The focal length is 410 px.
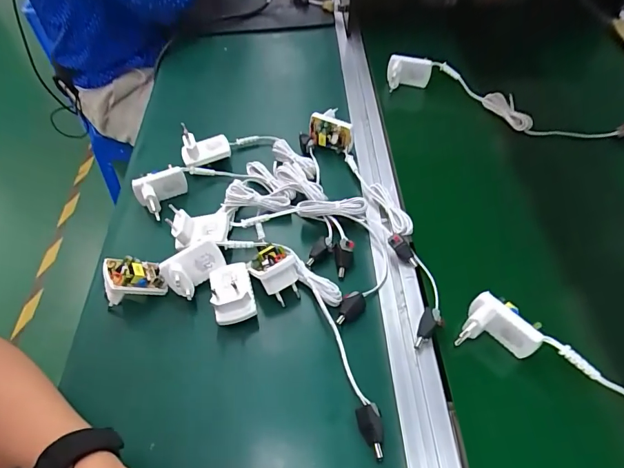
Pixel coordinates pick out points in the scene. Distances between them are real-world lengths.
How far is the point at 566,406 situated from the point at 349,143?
369 mm

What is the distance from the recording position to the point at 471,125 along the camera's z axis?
0.66 metres

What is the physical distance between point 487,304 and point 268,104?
52.0 cm

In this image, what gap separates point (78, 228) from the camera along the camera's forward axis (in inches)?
66.69

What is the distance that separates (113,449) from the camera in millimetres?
251

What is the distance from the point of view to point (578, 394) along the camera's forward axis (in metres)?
0.41

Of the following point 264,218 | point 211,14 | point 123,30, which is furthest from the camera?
point 123,30

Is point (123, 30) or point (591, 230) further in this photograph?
point (123, 30)

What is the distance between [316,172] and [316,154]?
0.06m

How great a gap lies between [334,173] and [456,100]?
0.25 m

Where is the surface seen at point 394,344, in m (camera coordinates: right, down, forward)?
(0.074, 0.104, 0.382)

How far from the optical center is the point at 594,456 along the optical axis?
1.329 ft

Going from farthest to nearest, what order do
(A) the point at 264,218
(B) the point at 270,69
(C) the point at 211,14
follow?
(C) the point at 211,14
(B) the point at 270,69
(A) the point at 264,218

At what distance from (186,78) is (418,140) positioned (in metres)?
0.40

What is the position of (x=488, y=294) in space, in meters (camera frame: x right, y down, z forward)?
(0.152, 0.055, 0.372)

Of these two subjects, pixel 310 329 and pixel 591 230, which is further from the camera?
pixel 591 230

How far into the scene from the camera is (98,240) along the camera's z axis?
162.4cm

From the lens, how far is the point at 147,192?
0.46m

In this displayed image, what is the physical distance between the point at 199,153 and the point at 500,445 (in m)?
0.48

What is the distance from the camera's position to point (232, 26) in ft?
2.62

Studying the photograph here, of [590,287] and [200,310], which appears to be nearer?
[200,310]

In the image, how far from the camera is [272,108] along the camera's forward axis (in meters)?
0.74

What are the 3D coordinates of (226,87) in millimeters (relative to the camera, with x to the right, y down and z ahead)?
(-152, -251, 726)
